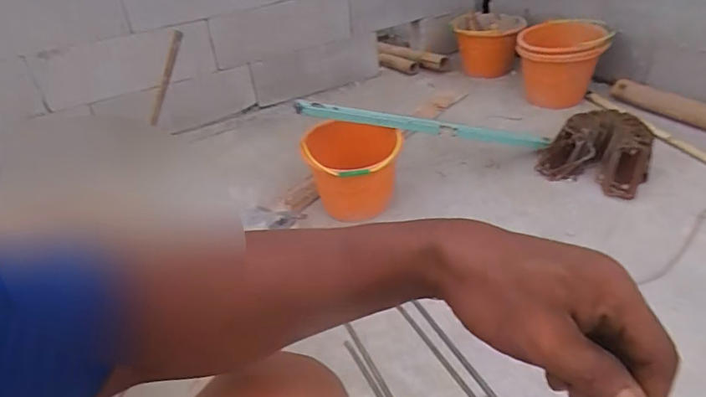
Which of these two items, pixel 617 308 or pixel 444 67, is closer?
pixel 617 308

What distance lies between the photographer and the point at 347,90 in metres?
2.567

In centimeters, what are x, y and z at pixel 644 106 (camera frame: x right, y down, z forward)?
(109.8, -34.5, 175.3)

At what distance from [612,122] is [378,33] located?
1.365m

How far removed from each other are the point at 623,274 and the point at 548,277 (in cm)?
3.6

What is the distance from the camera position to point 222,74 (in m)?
2.206

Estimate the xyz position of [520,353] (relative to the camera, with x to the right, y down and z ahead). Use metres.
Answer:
(0.079, 0.073, 0.220)

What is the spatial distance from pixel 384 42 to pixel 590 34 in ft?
3.332

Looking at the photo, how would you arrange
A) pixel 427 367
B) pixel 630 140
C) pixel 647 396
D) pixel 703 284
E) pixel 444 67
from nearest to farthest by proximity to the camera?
1. pixel 647 396
2. pixel 427 367
3. pixel 703 284
4. pixel 630 140
5. pixel 444 67

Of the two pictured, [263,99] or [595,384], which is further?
[263,99]

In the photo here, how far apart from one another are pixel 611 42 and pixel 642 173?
600mm

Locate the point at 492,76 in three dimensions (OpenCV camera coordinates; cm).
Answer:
(62.3, -54.4, 208.2)

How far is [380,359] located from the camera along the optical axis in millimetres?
964

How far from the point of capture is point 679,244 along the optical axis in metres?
1.169

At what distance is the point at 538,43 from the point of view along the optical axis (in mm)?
1728

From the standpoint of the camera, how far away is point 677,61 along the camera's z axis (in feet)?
5.412

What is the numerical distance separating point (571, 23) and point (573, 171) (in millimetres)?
575

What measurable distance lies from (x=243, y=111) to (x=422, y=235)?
2.156m

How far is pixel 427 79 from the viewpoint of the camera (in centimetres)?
230.9

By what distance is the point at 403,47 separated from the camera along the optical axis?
236.3 cm

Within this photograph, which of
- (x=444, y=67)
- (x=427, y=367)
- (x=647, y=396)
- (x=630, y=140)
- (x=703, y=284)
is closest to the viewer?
(x=647, y=396)

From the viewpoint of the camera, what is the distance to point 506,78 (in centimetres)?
204.4

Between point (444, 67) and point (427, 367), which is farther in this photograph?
point (444, 67)
